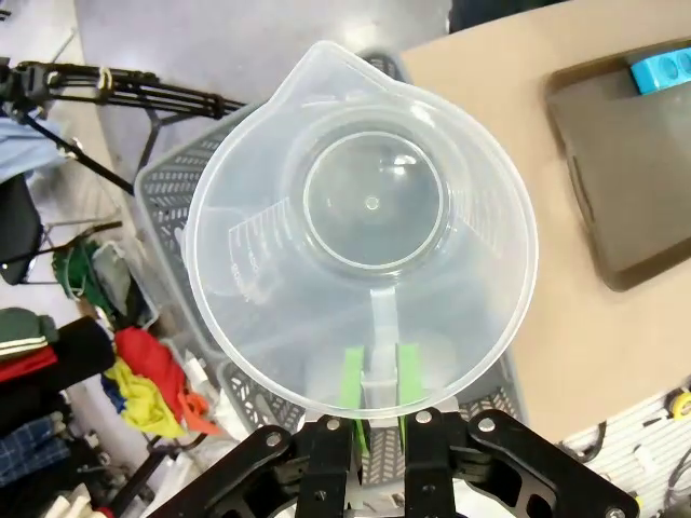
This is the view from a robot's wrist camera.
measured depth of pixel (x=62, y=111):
146.2 centimeters
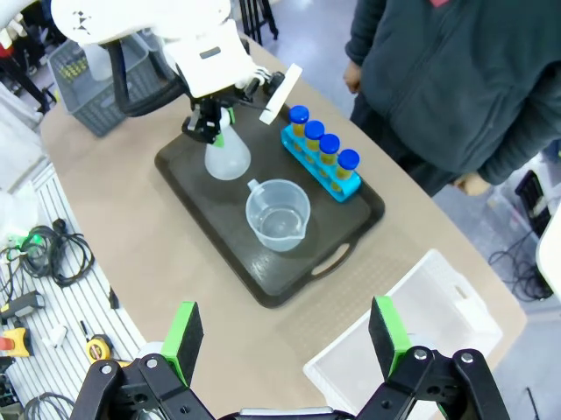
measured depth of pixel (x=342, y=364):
50.7 centimeters
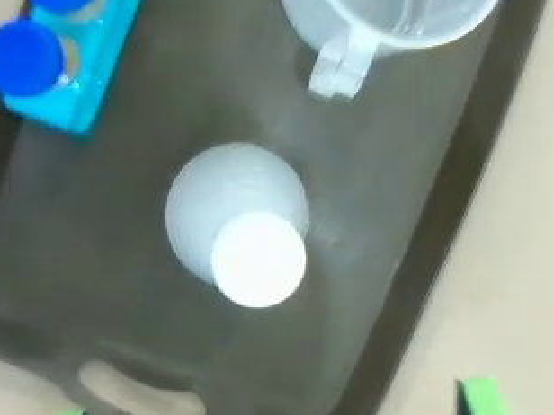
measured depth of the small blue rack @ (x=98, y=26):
31.3 centimeters
